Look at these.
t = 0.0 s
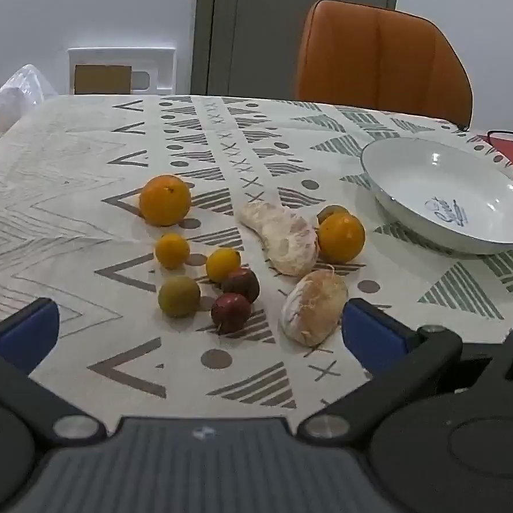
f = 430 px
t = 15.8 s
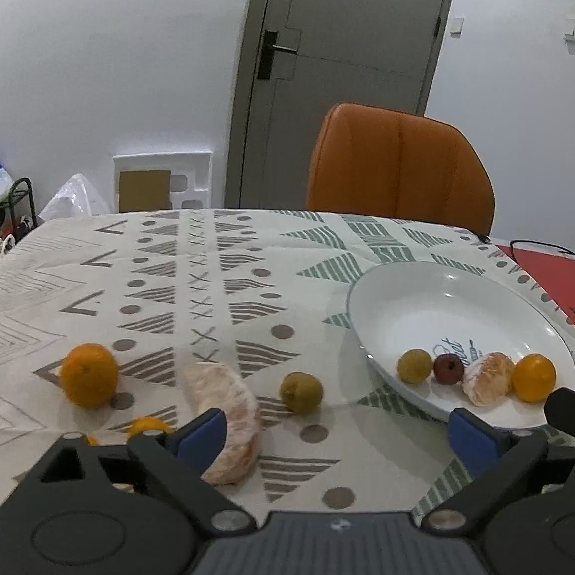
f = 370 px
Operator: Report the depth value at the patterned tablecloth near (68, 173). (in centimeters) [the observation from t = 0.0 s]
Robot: around 42.3 centimeters
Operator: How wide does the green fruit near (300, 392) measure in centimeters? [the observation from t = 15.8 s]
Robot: around 2.8 centimeters
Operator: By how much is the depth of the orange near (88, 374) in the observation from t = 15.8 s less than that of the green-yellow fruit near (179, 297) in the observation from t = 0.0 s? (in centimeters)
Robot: 7.8 centimeters
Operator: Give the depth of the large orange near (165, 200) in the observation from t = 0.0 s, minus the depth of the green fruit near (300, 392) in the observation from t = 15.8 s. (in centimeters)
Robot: 11.2 centimeters
